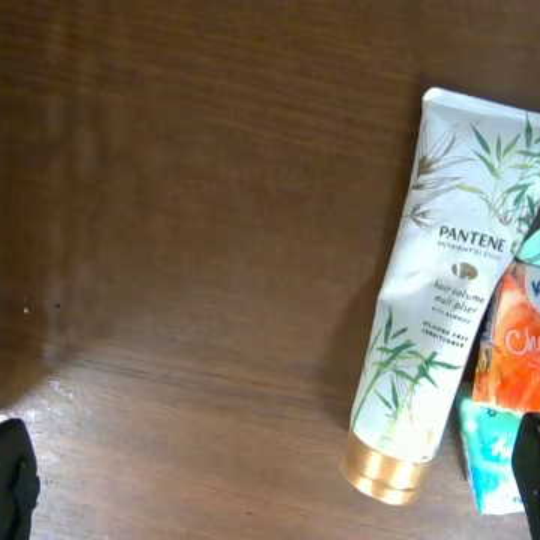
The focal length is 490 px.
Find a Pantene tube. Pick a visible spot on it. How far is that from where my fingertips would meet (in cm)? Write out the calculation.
Where the fingertips would meet: at (272, 443), depth ≈ 9.5 cm
Pantene tube: at (491, 147), depth ≈ 23.4 cm
Ahead = object depth - fingertip depth = 23.4 - 9.5 = 13.9 cm
Right of the fingertips ≈ 10.4 cm
Down from the fingertips ≈ -9.3 cm
Distance = √(ahead² + right² + down²) = √(13.9² + 10.4² + (-9.3)²) = 19.7 cm
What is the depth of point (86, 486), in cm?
34.2
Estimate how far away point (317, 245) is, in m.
0.279
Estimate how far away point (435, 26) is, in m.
0.243
